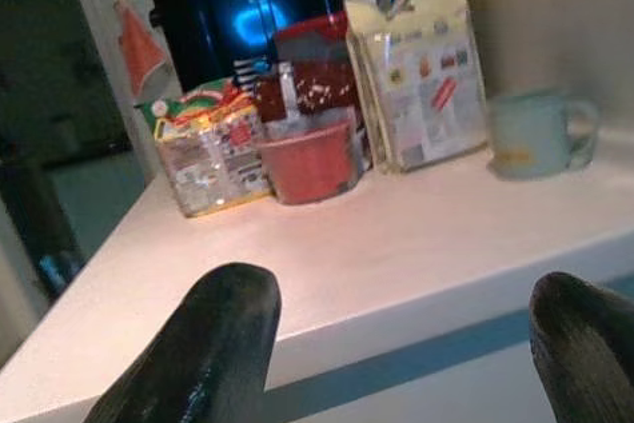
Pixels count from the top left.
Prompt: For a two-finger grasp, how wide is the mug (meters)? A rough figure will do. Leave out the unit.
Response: 0.11

